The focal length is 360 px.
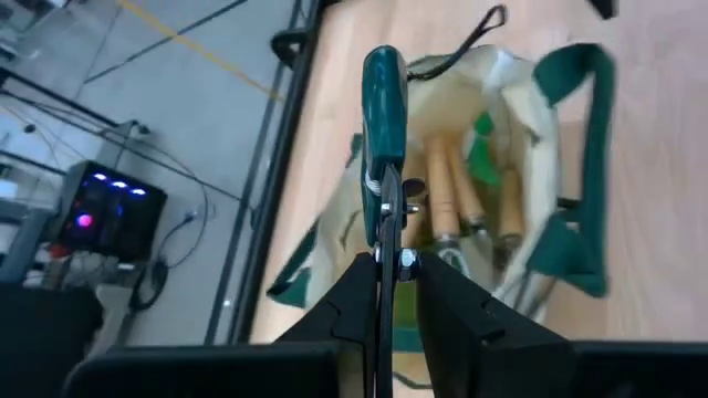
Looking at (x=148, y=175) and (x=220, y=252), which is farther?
(x=148, y=175)

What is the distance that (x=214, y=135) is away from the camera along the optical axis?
2.296 m

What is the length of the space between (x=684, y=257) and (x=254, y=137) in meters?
2.028

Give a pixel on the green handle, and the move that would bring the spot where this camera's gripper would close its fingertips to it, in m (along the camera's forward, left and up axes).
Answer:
(383, 100), offset (0.008, 0.001, 0.053)

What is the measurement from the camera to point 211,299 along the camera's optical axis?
175.3 cm

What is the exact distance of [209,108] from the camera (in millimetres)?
2458

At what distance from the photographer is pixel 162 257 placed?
2.108 m

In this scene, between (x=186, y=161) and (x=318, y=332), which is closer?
(x=318, y=332)

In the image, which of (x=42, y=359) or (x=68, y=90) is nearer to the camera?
(x=42, y=359)

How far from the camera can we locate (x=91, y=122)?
2900 millimetres

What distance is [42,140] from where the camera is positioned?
2.561 metres

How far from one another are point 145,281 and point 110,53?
341.2cm

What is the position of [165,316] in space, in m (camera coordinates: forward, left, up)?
(1.895, 1.021, -0.609)

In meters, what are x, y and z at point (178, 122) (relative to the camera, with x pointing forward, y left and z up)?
(2.615, 1.309, 0.590)

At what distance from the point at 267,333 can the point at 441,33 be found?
40.7 centimetres

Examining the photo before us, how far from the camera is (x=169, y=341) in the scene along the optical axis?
1803mm

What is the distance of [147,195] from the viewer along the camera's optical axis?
223.8cm

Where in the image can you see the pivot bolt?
(407, 258)

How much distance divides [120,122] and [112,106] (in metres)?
0.418
